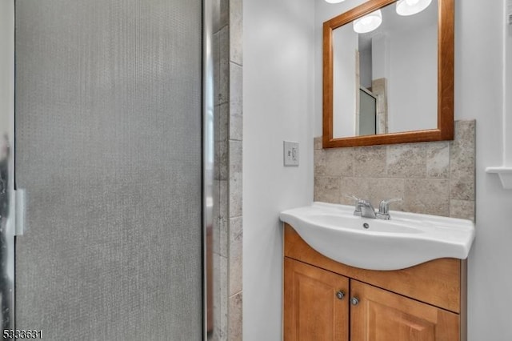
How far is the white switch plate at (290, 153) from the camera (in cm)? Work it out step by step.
Edges: (291, 141), (291, 166)
Actual size ≈ 13.2 cm
Apparent size = 166 - 141 = 25 px
Focal length ≈ 240 px
Depth = focal length * actual size / apparent size = 240 * 13.2 / 25 = 126.7 cm
